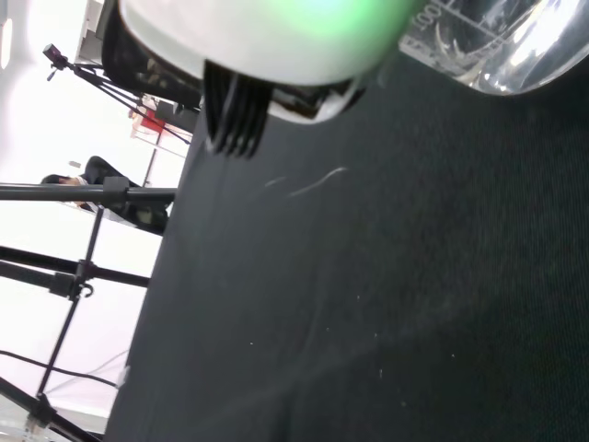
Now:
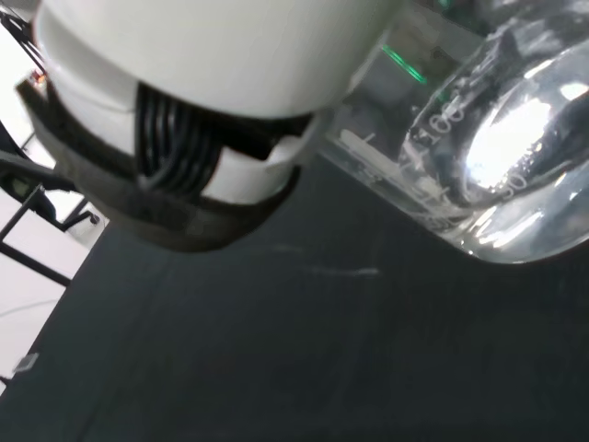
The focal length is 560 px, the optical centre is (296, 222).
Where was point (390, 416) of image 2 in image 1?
[358, 340]
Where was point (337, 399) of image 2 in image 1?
[313, 335]
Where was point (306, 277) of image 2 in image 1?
[288, 206]
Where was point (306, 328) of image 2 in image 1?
[288, 263]
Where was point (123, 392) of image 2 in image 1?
[173, 384]
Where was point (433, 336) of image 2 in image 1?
[391, 222]
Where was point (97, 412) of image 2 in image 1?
[158, 411]
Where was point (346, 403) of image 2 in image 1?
[321, 338]
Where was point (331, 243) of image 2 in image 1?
[305, 157]
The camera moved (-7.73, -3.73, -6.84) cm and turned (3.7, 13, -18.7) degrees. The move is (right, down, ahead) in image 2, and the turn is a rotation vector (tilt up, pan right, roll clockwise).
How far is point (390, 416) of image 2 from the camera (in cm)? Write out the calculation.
Match in image 1: (358, 340)
Lens distortion: small
Without the rotation = (358, 340) rotated by (-3.7, -13, 18.7) degrees = (184, 372)
Shift in x = 184 - 390 = -206 px
Pixels from centre = 184 - 296 = -112 px
Depth = (focal length * move right - pixels from centre * move ahead) / shift = (560 * (-7.73) - (-112) * (-6.84)) / (-206) = (-4328.8 - 766.08) / (-206) = -5094.88 / (-206) = 24.7 cm
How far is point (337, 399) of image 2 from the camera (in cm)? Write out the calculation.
Match in image 1: (313, 335)
Lens distortion: small
Without the rotation = (313, 335) rotated by (-3.7, -13, 18.7) degrees = (141, 355)
Shift in x = 141 - 337 = -196 px
Pixels from centre = 141 - 296 = -155 px
Depth = (focal length * move right - pixels from centre * move ahead) / shift = (560 * (-7.73) - (-155) * (-6.84)) / (-196) = (-4328.8 - 1060.2) / (-196) = -5389 / (-196) = 27.5 cm
